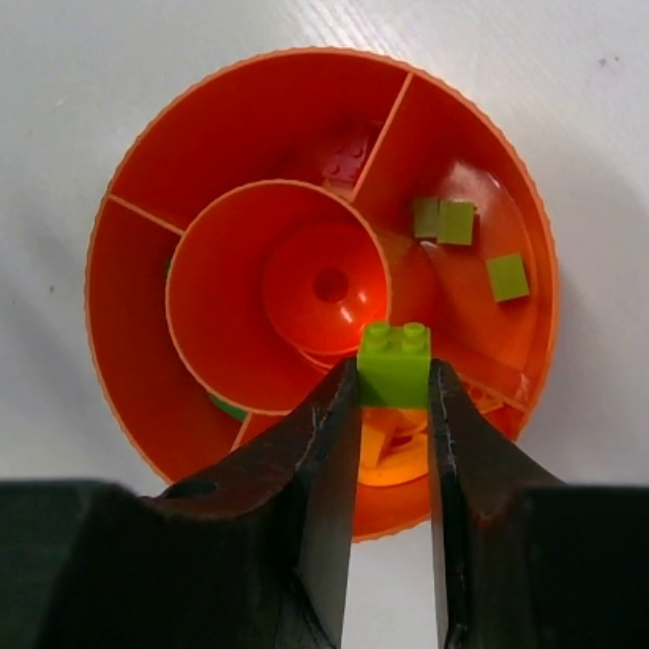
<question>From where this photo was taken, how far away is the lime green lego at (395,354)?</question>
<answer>Close to 14.1 cm.</answer>
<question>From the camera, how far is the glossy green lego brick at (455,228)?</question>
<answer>Depth: 22.8 cm.</answer>
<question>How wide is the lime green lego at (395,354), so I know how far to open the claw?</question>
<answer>roughly 1.6 cm</answer>
